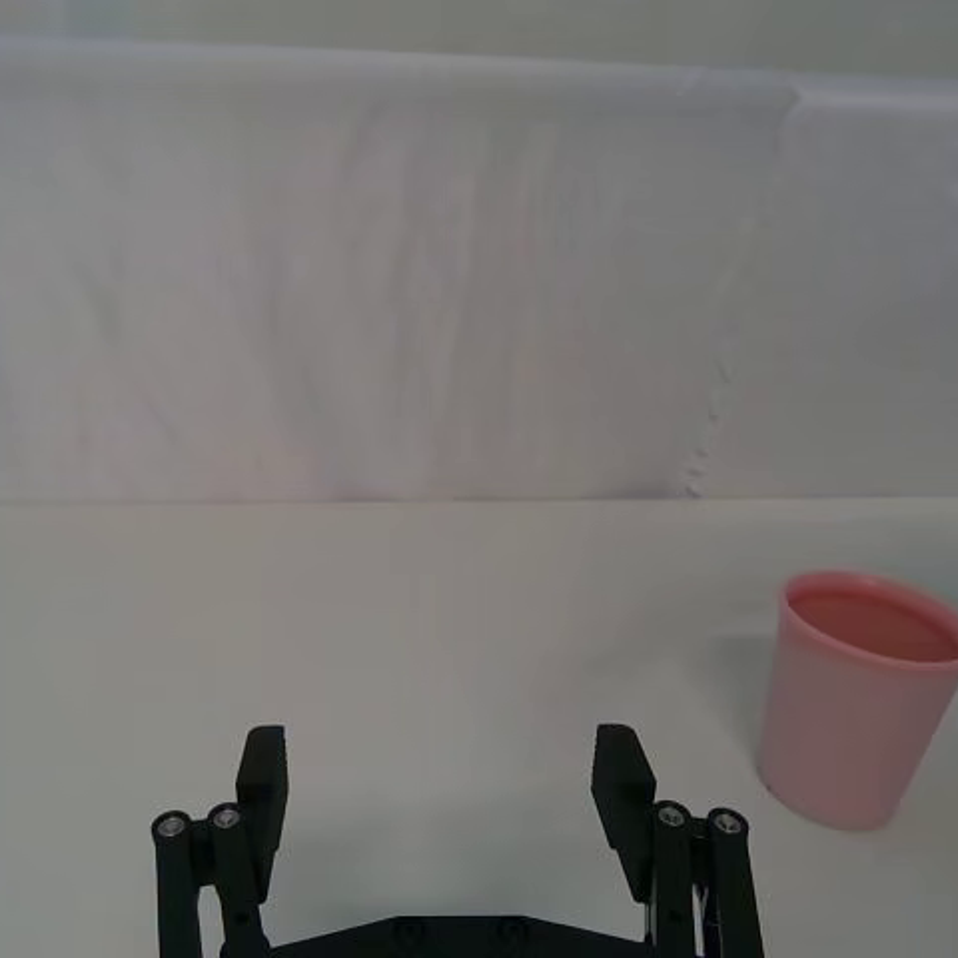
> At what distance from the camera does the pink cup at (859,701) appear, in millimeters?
305 mm
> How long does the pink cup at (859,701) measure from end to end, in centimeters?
10.7 cm
